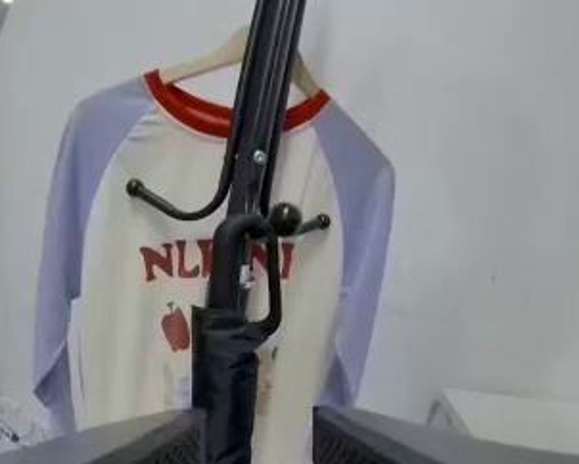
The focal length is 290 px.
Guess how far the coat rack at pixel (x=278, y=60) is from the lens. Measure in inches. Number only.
11.2
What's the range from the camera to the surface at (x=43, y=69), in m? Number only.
0.651
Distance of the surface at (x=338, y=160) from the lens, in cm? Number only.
39.4
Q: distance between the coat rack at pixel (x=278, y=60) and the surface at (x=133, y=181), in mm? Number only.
212
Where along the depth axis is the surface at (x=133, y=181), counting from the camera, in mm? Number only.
312
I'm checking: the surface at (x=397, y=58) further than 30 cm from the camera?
Yes
